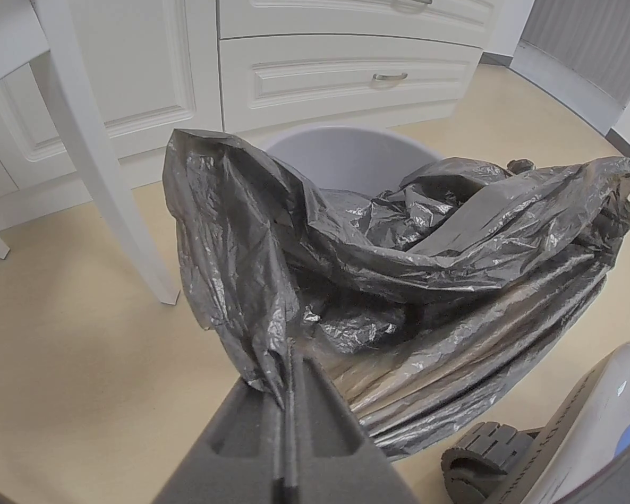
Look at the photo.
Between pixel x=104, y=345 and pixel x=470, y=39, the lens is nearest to pixel x=104, y=345.
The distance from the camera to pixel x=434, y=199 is 22.4 cm.
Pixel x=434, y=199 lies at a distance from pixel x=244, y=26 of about 37.4 cm.
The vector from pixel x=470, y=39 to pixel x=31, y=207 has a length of 112.3 cm.
